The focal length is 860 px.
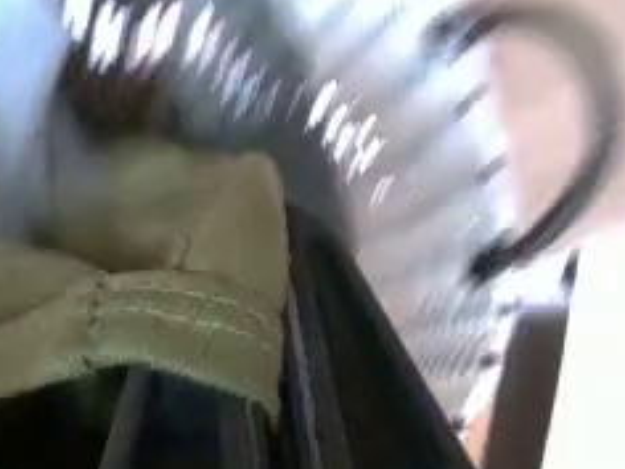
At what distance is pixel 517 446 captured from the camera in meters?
0.975

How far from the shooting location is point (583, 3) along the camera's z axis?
0.816 meters

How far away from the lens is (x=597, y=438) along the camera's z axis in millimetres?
904

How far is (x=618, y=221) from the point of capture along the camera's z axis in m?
0.969

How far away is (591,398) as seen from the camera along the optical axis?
932mm
